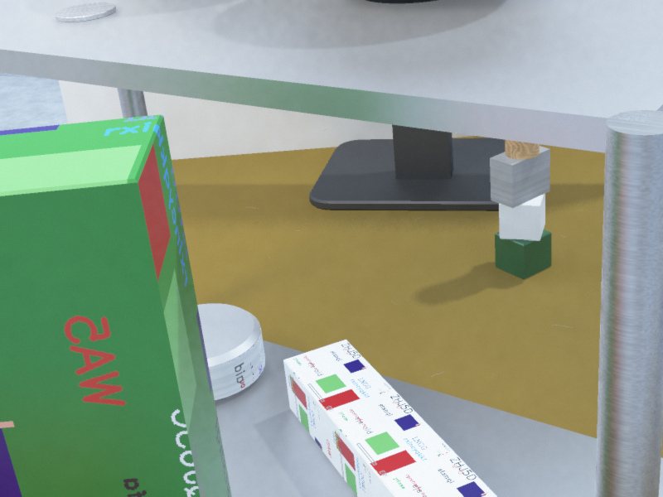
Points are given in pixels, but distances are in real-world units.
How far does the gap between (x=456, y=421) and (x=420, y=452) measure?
0.092 meters

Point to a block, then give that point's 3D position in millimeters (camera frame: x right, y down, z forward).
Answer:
[524,255], at (154, 6, 796)

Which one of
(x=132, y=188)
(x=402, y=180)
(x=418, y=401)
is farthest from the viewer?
(x=402, y=180)

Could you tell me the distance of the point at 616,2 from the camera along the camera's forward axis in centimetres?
34.6

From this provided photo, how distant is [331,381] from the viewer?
2.023 ft

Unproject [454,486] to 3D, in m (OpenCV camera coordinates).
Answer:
(0.064, 0.124, 0.519)

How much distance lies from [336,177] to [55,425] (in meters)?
0.748

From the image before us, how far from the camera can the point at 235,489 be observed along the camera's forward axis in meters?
0.594

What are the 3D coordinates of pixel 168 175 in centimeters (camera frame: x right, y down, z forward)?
(-4.8, -2.2, 29.3)

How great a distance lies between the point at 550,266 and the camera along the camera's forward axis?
0.821m

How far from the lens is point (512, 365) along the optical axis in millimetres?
699

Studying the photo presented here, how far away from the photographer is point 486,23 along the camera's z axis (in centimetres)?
33.6

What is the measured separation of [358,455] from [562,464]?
0.413ft

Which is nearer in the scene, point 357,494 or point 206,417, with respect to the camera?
point 206,417

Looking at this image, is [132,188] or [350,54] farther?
[350,54]

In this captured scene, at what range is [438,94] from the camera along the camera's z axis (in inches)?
10.75

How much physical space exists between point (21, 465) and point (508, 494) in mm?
348

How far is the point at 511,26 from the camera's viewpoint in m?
0.329
